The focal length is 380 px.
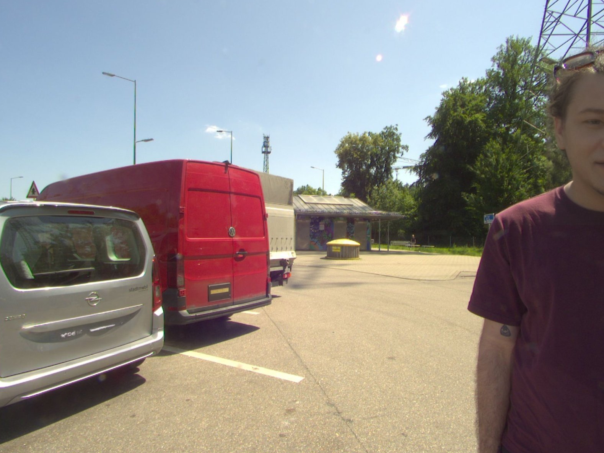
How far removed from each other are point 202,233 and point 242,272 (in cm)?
92

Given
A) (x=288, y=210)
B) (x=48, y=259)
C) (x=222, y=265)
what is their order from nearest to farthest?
(x=48, y=259)
(x=222, y=265)
(x=288, y=210)

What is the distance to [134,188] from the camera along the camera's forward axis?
549 centimetres

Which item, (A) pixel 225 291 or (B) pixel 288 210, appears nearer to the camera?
(A) pixel 225 291

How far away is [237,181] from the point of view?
5694 mm

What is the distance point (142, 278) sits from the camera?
3.76 meters

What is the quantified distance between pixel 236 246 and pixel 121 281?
2.17 m

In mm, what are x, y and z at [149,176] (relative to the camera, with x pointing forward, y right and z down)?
(5312, -2175, -687)

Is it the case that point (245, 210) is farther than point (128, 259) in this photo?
Yes

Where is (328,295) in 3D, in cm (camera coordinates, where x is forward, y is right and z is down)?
(956, 66, 170)

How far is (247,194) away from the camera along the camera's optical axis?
5877mm

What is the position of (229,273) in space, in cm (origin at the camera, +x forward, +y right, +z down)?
(541, -105, 66)

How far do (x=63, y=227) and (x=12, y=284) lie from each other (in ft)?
2.00

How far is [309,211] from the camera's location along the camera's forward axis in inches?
1092

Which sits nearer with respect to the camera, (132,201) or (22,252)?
(22,252)

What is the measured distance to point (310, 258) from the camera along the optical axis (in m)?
21.8

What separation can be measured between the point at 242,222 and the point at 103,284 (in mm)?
2590

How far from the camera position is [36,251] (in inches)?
127

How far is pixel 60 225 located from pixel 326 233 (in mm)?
26852

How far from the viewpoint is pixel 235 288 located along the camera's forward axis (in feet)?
18.0

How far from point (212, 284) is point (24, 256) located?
2450 mm

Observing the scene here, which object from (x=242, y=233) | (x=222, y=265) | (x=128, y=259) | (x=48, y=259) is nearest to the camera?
(x=48, y=259)

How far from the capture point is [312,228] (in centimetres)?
2945
